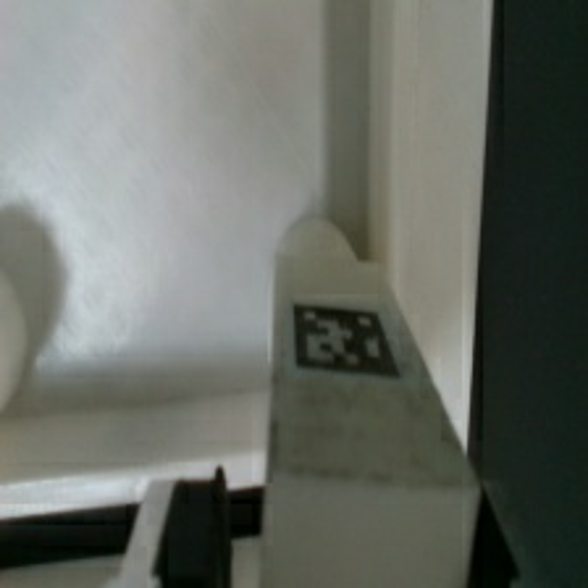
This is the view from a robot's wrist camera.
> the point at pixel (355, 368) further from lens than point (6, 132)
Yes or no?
no
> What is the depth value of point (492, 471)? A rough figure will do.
17 centimeters or so.
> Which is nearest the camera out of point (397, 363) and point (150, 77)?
That's point (397, 363).
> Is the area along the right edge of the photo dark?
Yes, the area along the right edge is dark.
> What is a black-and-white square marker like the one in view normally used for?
Helping a camera identify and track things
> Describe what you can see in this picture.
A pale, boxy part with a black-and-white square marker on it reaches into the corner of a light-coloured tray or box with a shiny grey bottom. Part of a white rounded object shows at the left edge. The area along the right side is very dark.
